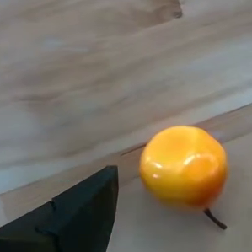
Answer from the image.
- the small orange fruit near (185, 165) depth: 90 mm.
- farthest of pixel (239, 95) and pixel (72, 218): Pixel (239, 95).
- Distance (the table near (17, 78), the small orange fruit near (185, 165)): 77 mm.
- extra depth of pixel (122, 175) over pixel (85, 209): 45 mm.
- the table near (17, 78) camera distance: 118 mm.
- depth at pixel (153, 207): 118 mm.
